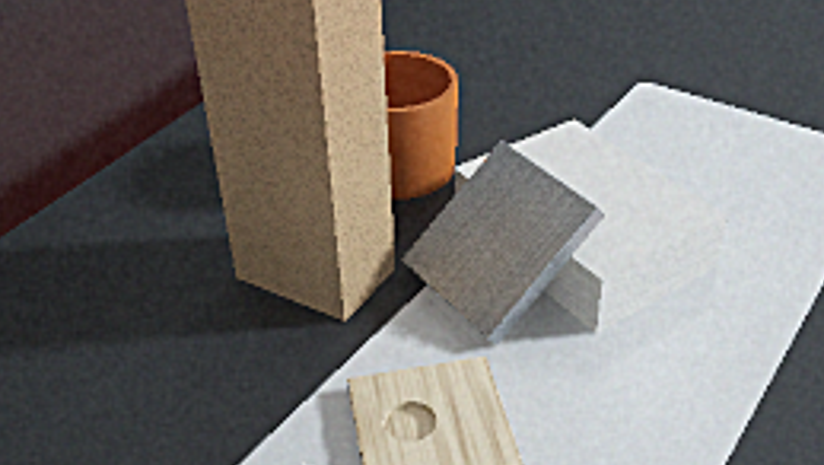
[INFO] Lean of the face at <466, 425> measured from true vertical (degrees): 90°
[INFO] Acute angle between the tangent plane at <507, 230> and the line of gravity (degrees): 53°
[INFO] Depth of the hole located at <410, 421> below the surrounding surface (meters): 0.005 m
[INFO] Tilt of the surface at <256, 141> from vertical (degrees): 0°
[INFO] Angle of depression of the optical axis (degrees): 37°
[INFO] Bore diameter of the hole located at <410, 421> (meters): 0.027 m
